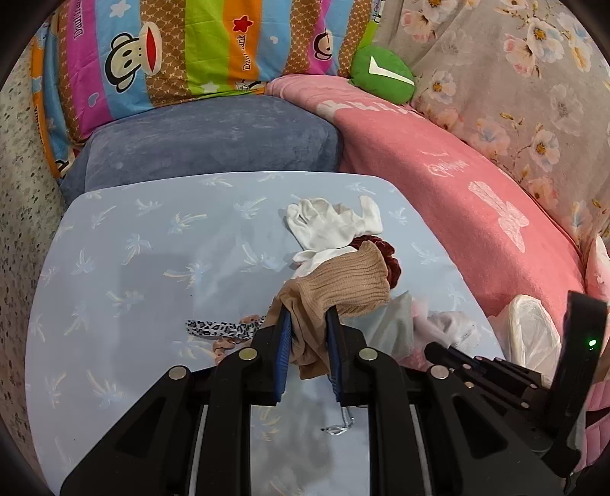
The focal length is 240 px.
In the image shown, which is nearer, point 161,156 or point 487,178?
point 161,156

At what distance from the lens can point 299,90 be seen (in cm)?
70.8

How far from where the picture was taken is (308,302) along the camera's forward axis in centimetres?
10.3

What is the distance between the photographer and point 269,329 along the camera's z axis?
93 millimetres

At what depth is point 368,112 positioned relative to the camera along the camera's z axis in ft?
2.124

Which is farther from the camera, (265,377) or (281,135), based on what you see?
(281,135)

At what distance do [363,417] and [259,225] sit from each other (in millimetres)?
259

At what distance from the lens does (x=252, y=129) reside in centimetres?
53.5

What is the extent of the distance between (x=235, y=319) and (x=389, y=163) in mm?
518

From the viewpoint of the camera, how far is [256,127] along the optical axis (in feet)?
1.790

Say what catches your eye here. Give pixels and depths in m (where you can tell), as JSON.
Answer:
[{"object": "light blue table", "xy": [134, 248], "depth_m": 0.240}, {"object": "striped monkey pillow", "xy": [172, 50]}, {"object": "tan ribbed sock", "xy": [343, 284], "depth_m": 0.112}, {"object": "blue cushion", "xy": [214, 137], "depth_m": 0.462}, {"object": "pink blanket", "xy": [458, 183], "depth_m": 0.463}, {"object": "green plush", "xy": [385, 74], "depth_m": 0.860}]

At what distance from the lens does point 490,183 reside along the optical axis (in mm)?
565

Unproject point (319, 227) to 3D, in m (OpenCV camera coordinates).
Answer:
(0.012, -0.029, 0.300)

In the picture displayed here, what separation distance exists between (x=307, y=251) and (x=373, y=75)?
1079mm

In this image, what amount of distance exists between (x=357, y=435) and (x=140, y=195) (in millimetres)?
434

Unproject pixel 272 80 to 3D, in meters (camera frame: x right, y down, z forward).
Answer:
(-0.154, -0.680, 0.757)

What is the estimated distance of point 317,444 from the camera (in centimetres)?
15.5

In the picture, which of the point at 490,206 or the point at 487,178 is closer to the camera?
the point at 490,206
